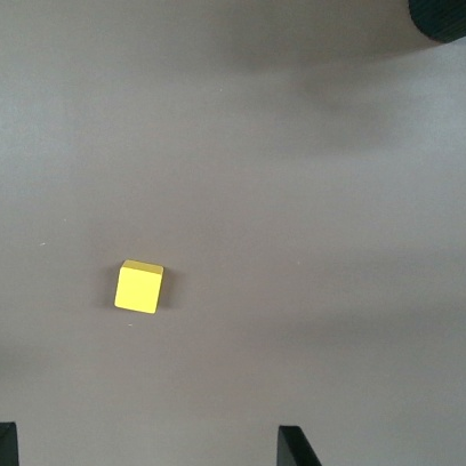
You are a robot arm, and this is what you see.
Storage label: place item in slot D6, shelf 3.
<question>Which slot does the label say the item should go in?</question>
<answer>The item should go in slot D6.</answer>
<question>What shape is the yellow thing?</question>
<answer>It is shaped like a cube.</answer>
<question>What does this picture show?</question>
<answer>A small block sits on a plain grey-brown surface, with a dark rounded object partly visible in the top right corner and dark gripper tips at the bottom edge.</answer>
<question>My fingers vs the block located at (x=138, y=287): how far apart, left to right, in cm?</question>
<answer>3.6 centimetres to the left</answer>
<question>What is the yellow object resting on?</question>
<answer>The yellow block is on a plain grey-brown surface.</answer>
